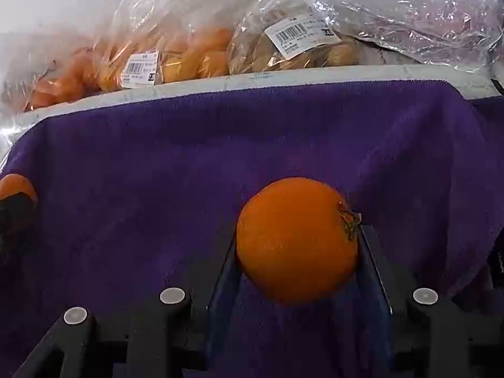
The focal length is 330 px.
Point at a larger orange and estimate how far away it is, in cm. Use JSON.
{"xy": [296, 230], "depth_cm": 9.6}
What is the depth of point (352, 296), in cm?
12.6
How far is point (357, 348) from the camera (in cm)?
10.9
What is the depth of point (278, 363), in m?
0.111
